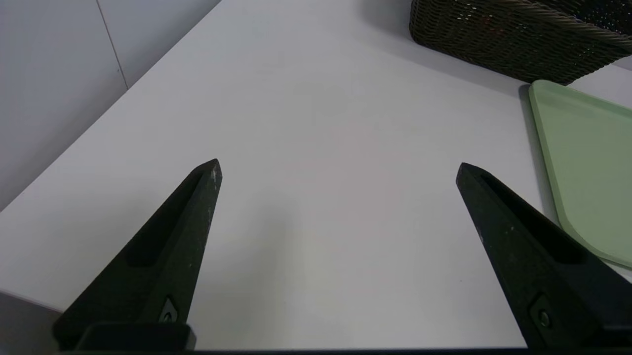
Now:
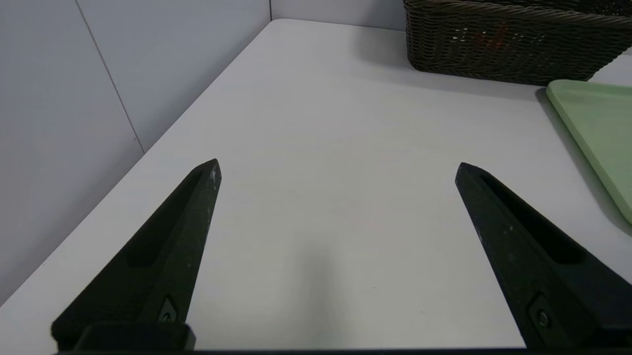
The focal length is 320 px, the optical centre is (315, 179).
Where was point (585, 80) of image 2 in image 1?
[565, 84]
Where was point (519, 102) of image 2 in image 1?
[502, 95]
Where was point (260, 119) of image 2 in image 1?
[252, 70]
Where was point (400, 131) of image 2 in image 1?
[388, 107]
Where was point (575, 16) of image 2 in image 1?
[574, 22]
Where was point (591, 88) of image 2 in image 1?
[568, 94]
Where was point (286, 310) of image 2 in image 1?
[260, 266]
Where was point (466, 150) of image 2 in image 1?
[444, 136]
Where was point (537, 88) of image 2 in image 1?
[521, 84]
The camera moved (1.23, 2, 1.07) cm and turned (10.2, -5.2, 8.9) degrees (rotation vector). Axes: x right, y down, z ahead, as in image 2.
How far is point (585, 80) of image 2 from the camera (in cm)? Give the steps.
Match in image 1: (565, 84)
Lens distortion: small
Without the rotation = (565, 84) rotated by (-10.2, 5.2, -8.9) degrees = (587, 98)
Disparity in y = 98 - 80 = 18 px
Pixels from centre = 98 - 179 = -81 px
Depth = (focal length * move down - pixels from centre * move ahead) / disparity = (320 * 2 - (-81) * 1.07) / 18 = (640 - (-86.67)) / 18 = 726.67 / 18 = 40.4 cm
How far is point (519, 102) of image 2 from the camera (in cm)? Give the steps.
Match in image 1: (502, 95)
Lens distortion: small
Without the rotation = (502, 95) rotated by (-10.2, 5.2, -8.9) degrees = (523, 120)
Disparity in y = 120 - 102 = 18 px
Pixels from centre = 120 - 179 = -59 px
Depth = (focal length * move down - pixels from centre * move ahead) / disparity = (320 * 2 - (-59) * 1.07) / 18 = (640 - (-63.13)) / 18 = 703.13 / 18 = 39.1 cm
